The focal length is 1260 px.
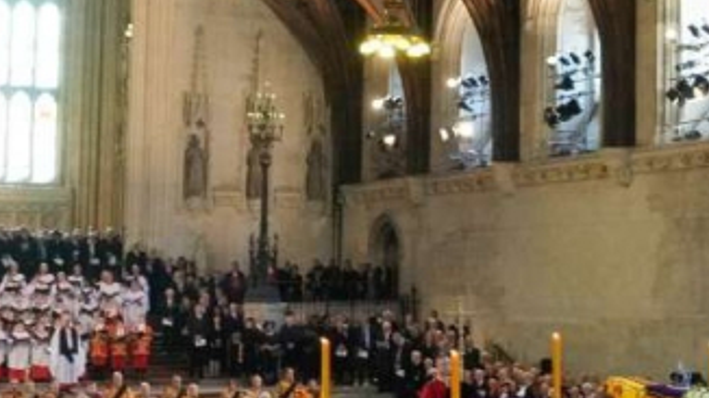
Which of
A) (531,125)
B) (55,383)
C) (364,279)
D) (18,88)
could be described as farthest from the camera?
(18,88)

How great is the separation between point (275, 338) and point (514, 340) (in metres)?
5.05

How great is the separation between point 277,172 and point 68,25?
8635 mm

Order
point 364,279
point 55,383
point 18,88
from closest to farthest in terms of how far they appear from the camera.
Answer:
point 55,383, point 364,279, point 18,88

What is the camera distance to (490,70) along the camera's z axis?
27.1 m

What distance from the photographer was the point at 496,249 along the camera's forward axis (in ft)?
90.2

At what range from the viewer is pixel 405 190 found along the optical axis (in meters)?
31.5

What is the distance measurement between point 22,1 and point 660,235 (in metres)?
22.6

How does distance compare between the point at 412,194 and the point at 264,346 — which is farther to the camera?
the point at 412,194

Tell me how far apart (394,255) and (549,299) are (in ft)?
26.4

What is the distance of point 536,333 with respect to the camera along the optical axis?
2579cm

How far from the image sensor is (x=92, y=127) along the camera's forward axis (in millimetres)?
37623

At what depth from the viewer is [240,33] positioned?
33.7 meters

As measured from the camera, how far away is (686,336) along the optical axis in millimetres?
21427

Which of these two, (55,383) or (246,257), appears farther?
(246,257)

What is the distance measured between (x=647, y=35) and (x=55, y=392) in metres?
12.1

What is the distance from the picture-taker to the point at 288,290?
102ft

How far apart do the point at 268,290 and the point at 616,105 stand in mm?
9744

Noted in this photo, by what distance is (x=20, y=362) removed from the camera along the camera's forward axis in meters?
24.1

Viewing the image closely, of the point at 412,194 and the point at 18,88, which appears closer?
the point at 412,194

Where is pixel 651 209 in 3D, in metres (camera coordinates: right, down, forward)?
(5.40, 0.19, 22.65)

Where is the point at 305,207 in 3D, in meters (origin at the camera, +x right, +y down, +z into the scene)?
(-1.29, 0.24, 34.31)

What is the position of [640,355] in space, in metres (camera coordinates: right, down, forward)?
(5.20, 2.85, 22.58)
